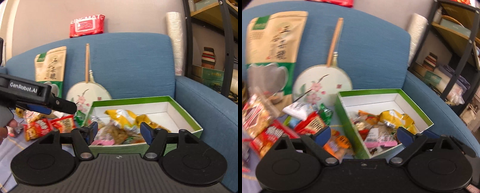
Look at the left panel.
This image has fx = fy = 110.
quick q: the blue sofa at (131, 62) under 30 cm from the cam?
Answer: no
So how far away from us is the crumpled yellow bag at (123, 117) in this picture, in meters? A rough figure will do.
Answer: 0.22 m
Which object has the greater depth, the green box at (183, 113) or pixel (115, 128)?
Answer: the green box at (183, 113)
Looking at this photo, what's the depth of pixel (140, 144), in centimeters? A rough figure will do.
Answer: 18 cm
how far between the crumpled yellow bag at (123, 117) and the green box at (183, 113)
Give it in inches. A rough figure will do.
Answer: 7 in
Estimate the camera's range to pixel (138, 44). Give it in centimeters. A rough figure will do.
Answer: 39 cm
